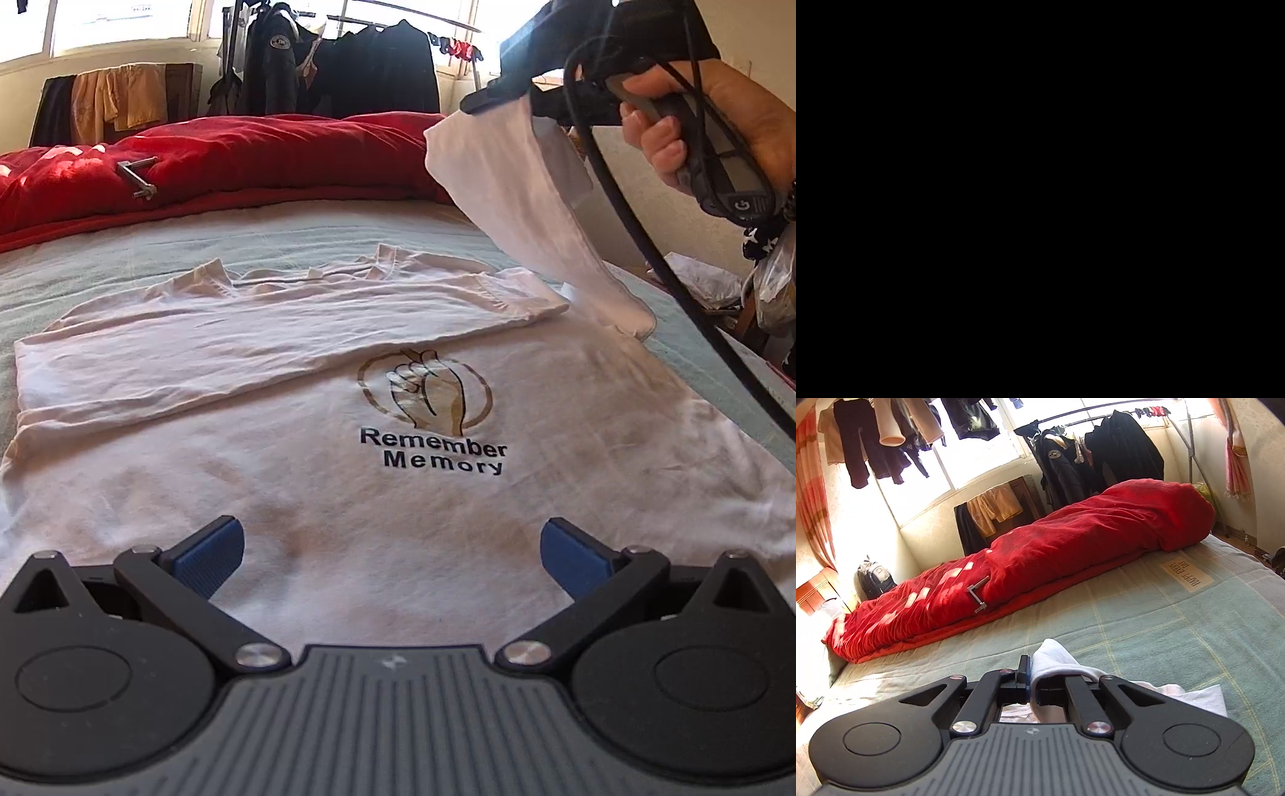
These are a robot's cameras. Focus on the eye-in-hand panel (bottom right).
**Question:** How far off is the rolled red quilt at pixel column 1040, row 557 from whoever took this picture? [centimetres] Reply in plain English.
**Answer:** Around 59.1 centimeters.

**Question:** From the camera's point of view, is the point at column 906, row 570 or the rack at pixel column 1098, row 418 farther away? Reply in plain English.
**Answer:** The point at column 906, row 570 is farther.

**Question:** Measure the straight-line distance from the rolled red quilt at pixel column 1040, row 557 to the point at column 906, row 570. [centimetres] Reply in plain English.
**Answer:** Estimated: 214.5 centimeters.

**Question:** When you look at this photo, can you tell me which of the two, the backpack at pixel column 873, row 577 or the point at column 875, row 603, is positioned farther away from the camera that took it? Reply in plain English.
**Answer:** My answer is the backpack at pixel column 873, row 577.

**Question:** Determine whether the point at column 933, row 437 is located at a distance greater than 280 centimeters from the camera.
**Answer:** nope

